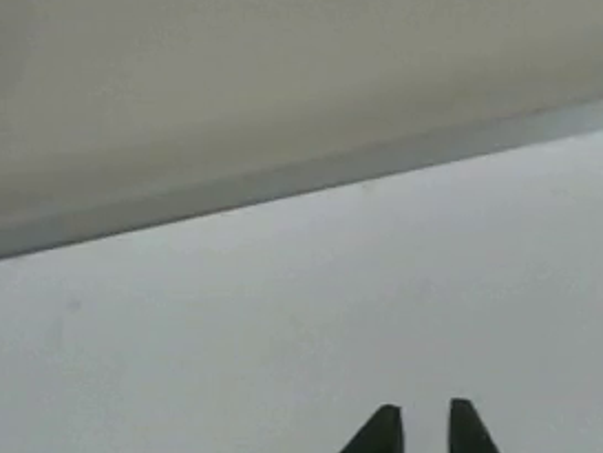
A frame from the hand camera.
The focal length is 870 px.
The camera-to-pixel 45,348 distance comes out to 23.9 inches.
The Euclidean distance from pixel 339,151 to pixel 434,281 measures 4.7 inches.
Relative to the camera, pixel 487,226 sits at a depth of 19.1 inches.
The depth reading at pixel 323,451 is 18.3 inches.
